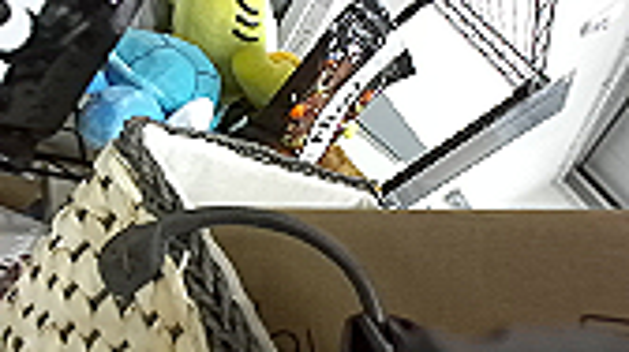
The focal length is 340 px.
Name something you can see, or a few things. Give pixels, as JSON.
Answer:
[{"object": "basket", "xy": [102, 271]}]

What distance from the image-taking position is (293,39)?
70.9 cm
